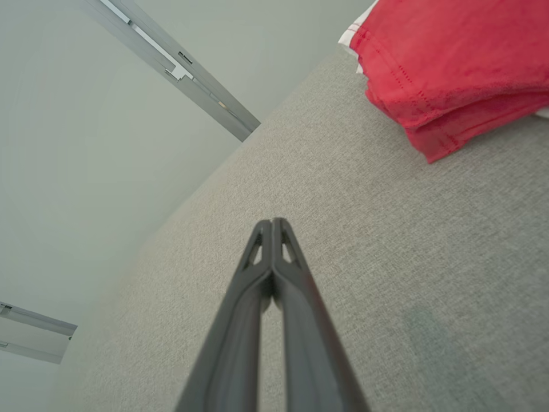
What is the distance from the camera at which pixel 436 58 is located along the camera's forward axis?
5.89 inches

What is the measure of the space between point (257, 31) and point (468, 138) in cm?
59.0

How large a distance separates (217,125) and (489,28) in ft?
2.098

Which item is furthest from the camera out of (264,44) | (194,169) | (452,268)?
(194,169)

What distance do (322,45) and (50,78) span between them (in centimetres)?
60.5

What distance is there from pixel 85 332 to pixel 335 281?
564mm

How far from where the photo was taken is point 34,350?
96.8 cm

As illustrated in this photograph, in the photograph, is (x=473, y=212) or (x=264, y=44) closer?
(x=473, y=212)

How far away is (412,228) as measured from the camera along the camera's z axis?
164mm

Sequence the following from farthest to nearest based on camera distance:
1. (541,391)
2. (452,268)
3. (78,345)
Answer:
1. (78,345)
2. (452,268)
3. (541,391)

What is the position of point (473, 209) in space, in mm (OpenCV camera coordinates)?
(102, 2, 147)

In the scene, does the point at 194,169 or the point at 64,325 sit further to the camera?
the point at 64,325

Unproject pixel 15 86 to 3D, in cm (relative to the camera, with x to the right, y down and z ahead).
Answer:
(-55.7, -25.7, 56.5)

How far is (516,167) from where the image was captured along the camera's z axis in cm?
14.3

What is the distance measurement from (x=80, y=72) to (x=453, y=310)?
0.751 m

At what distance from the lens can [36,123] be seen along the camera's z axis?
24.25 inches

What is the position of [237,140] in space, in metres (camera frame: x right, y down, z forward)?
(-0.097, -0.173, 0.749)

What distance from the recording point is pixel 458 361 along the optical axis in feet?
0.408

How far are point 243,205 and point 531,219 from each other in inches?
8.99

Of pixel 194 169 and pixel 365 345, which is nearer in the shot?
pixel 365 345

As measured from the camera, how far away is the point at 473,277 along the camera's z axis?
0.440ft

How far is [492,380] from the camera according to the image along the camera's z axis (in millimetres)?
115

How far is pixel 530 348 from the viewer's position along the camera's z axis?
0.365 ft
